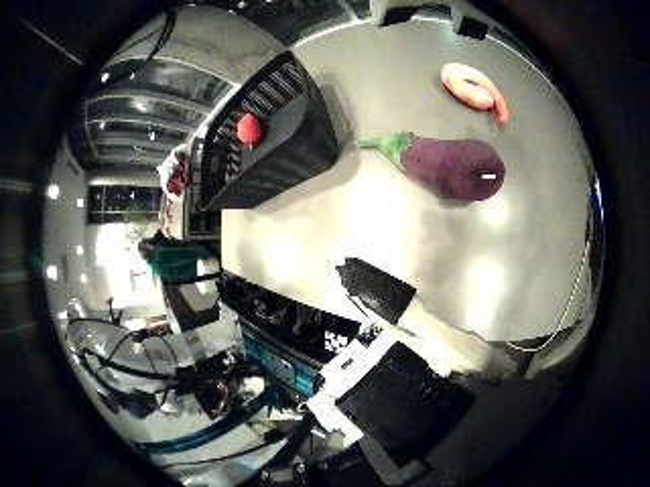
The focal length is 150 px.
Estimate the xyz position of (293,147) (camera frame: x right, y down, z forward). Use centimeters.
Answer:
(-4.0, -12.8, 18.8)

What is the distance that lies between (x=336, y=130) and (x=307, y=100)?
0.145 m

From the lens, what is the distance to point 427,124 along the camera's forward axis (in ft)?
0.625

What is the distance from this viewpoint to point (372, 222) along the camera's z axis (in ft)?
0.839

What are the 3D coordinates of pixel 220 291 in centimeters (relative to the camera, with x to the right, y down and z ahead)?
(-99.2, 49.8, 126.4)

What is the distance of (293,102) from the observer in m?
0.328

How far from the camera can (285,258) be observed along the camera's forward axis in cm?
36.1

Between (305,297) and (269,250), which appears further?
(269,250)

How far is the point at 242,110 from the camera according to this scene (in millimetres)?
330

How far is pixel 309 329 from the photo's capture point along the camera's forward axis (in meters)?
0.708

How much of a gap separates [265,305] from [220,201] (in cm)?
30.0

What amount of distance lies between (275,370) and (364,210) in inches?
17.99

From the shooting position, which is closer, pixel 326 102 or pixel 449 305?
pixel 449 305

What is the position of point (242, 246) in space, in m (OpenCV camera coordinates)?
(-0.257, 0.022, 0.456)

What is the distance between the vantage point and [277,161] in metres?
0.215

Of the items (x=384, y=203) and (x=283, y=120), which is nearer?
(x=384, y=203)

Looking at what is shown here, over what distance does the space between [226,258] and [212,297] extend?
249.2cm

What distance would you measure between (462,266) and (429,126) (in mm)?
241

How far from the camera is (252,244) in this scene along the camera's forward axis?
0.426m

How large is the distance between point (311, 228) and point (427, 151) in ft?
0.804

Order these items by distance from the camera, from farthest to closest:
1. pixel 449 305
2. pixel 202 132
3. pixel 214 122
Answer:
pixel 202 132 > pixel 214 122 > pixel 449 305

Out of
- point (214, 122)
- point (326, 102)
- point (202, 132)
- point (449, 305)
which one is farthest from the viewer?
point (202, 132)

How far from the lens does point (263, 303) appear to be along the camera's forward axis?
40.5 cm
